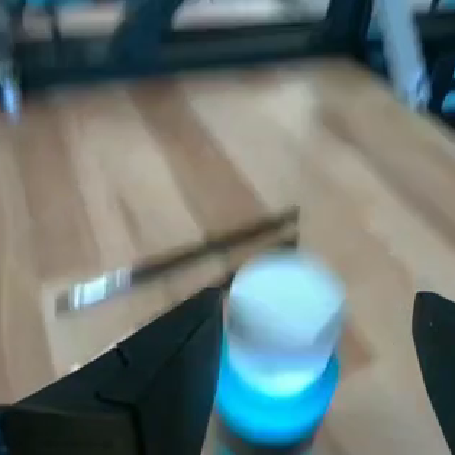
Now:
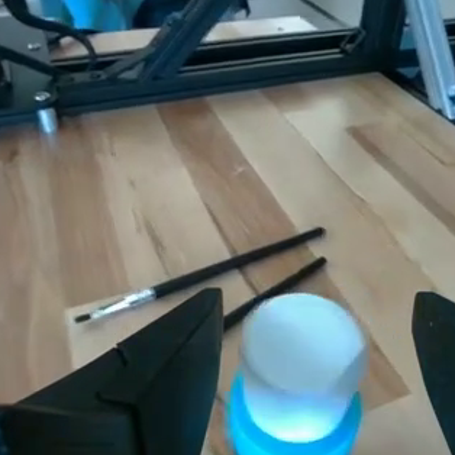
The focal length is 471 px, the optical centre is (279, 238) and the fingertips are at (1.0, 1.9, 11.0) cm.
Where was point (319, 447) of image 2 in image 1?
[298, 403]
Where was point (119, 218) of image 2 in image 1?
[90, 195]
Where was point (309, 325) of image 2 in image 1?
[287, 290]
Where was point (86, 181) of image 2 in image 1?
[54, 159]
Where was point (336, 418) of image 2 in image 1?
[315, 374]
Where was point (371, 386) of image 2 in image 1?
[345, 355]
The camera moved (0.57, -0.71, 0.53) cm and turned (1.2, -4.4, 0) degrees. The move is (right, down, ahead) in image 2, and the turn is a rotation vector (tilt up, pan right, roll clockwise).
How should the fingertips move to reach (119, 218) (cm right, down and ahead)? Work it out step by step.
Same point in image 1: (90, 195)
Lens distortion: small
Without the rotation = (90, 195) rotated by (-1.2, 4.4, 0) degrees = (131, 206)
Shift in x = 131 - 119 = 12 px
Pixels from centre = 131 - 279 = -148 px
Depth = (focal length * move right - pixels from centre * move ahead) / shift = (471 * 0.57 - (-148) * 0.53) / 12 = (268.47 - (-78.44)) / 12 = 346.91 / 12 = 28.9 cm
Right of the camera = (x - centre x) * depth / focal length = (119 - 279) * 28.9 / 471 = -9.8 cm
Down from the camera = (y - centre y) * depth / focal length = (218 - 238) * 28.9 / 471 = -1.2 cm
Offset = (right, down, depth) - fingertips = (-9.8, -1.2, 28.9) - (1.0, 1.9, 11.0) = (-10.8, -3.1, 17.9) cm
If I closed now, would that point be between the fingertips? no
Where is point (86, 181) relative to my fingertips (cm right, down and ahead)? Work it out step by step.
Same point in image 1: (54, 159)
Lens distortion: small
Without the rotation = (54, 159) rotated by (-1.2, 4.4, 0) degrees = (98, 172)
Shift in x = 98 - 86 = 12 px
Pixels from centre = 98 - 279 = -181 px
Depth = (focal length * move right - pixels from centre * move ahead) / shift = (471 * 0.57 - (-181) * 0.53) / 12 = (268.47 - (-95.93)) / 12 = 364.4 / 12 = 30.4 cm
Right of the camera = (x - centre x) * depth / focal length = (86 - 279) * 30.4 / 471 = -12.5 cm
Down from the camera = (y - centre y) * depth / focal length = (181 - 238) * 30.4 / 471 = -3.7 cm
Offset = (right, down, depth) - fingertips = (-12.5, -3.7, 30.4) - (1.0, 1.9, 11.0) = (-13.5, -5.6, 19.4) cm
If I closed now, would that point be between the fingertips? no
